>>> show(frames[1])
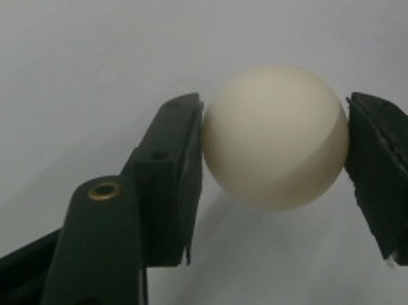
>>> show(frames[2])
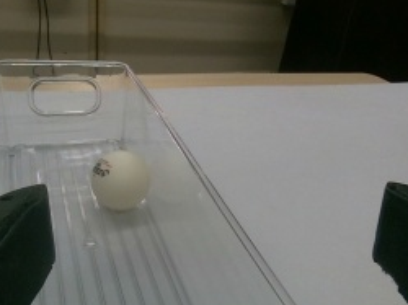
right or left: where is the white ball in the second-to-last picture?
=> right
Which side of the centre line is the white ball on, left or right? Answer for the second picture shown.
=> left
